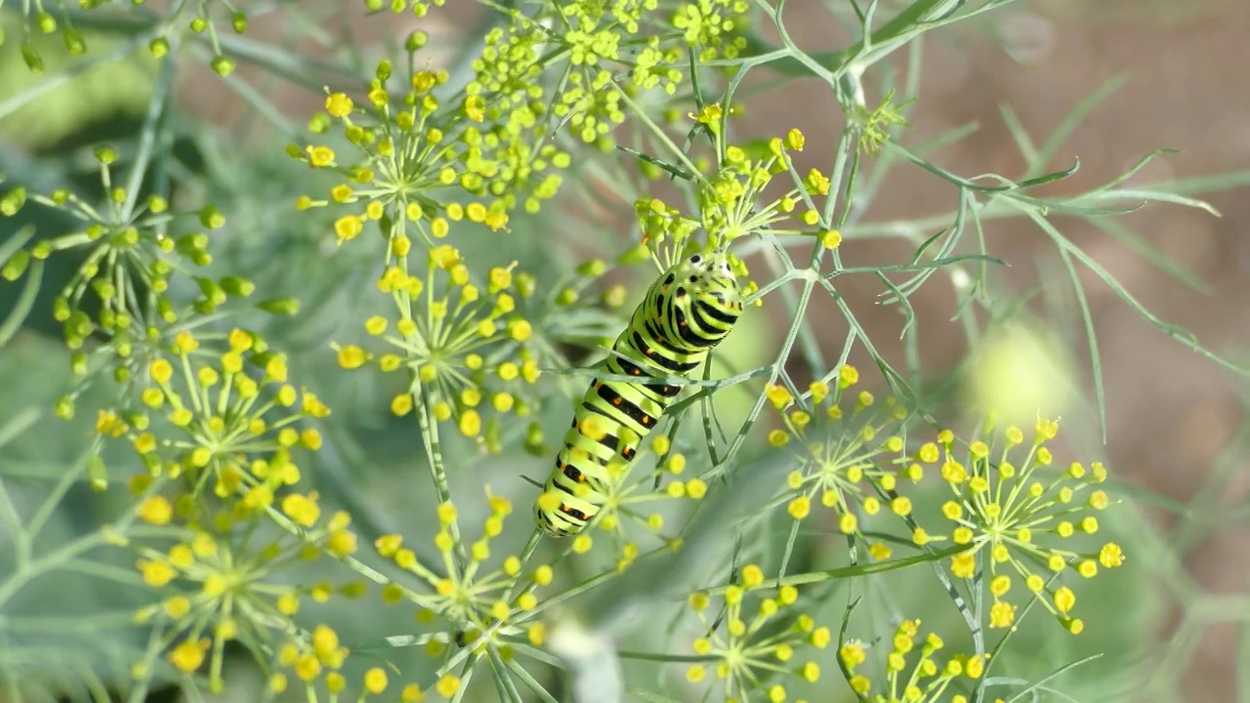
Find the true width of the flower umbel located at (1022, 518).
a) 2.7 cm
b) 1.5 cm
a) 2.7 cm
